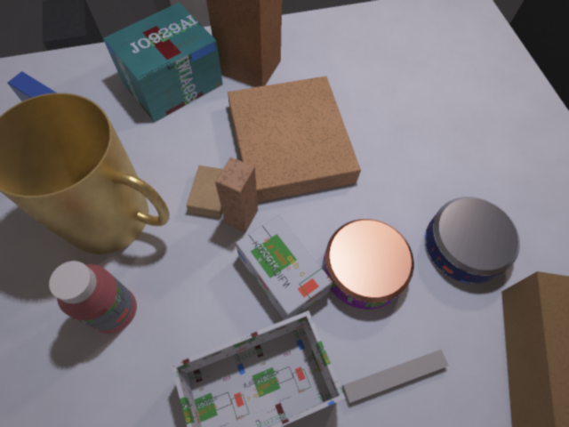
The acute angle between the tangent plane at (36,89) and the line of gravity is 90 degrees.
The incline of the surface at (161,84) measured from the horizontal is 90 degrees.
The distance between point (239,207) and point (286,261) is 67 millimetres.
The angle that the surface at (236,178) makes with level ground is 0 degrees.
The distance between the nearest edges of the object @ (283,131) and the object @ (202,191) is 14 millimetres.
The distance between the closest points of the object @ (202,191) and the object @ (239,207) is 7 millimetres.
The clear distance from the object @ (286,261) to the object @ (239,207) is 17 millimetres.
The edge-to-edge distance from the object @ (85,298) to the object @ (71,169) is 32 millimetres.
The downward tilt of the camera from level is 64 degrees.
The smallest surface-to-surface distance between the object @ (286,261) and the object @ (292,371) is 6 millimetres.
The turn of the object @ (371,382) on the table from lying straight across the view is 18 degrees.
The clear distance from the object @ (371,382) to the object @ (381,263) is 53 millimetres.
